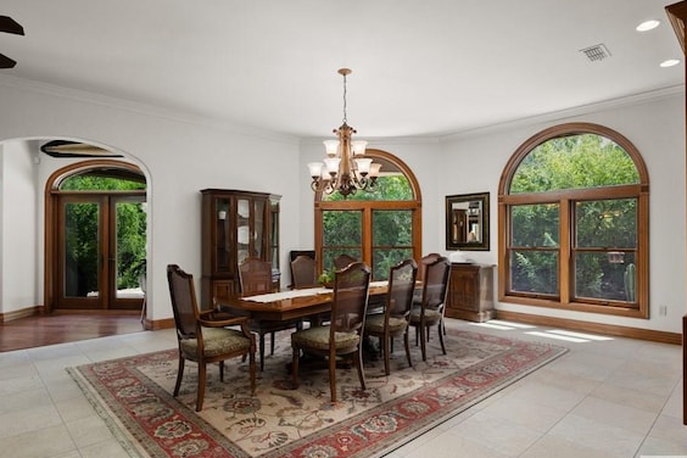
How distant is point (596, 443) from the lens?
2.48 m

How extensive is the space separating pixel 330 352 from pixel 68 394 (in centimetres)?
213

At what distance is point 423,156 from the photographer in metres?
7.18

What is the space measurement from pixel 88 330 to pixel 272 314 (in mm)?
3864

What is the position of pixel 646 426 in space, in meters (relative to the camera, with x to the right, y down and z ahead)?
(1.99, 1.30, 2.70)

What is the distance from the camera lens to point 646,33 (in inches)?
139

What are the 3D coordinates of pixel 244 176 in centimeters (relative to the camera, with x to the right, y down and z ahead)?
(-157, -83, 654)

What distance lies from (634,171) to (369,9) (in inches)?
164

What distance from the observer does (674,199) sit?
4.90 m

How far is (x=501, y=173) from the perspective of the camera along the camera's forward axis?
21.0ft

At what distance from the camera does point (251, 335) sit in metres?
3.24

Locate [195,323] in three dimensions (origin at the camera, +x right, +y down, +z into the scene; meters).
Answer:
(-1.07, 0.68, 2.98)

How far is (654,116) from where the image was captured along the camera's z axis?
16.6 ft

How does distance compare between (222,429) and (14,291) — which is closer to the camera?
(222,429)

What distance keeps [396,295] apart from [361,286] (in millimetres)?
627

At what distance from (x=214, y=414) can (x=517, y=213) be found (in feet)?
17.3

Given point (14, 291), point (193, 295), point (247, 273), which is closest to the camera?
point (193, 295)

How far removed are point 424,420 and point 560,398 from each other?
1.21 metres

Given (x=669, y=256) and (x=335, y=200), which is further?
(x=335, y=200)

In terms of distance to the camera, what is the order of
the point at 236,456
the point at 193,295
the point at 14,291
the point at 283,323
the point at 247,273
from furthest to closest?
the point at 14,291 > the point at 247,273 > the point at 283,323 > the point at 193,295 > the point at 236,456

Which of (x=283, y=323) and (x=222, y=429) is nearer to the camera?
(x=222, y=429)

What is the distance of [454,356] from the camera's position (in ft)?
14.1

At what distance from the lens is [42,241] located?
687 cm
